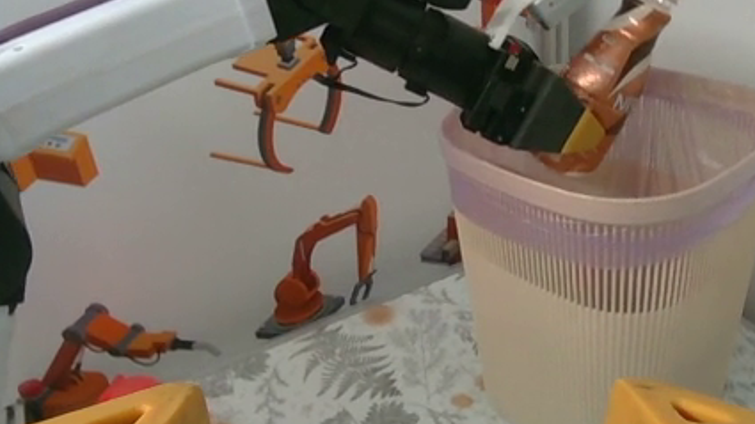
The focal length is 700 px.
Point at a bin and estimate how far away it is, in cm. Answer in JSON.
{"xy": [608, 274], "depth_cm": 50.1}
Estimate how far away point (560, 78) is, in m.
0.476
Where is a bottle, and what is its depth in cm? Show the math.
Pixel: (608, 73)
Edges: (582, 50), (644, 85)
Size in the image = sqrt((644 - 582)^2 + (85 - 50)^2) = 71 px
True size ≈ 5.3 cm
Depth = focal length * true size / size in the image = 700 * 5.3 / 71 = 52.3 cm
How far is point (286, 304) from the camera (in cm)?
91.1
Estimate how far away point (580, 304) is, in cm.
52.5
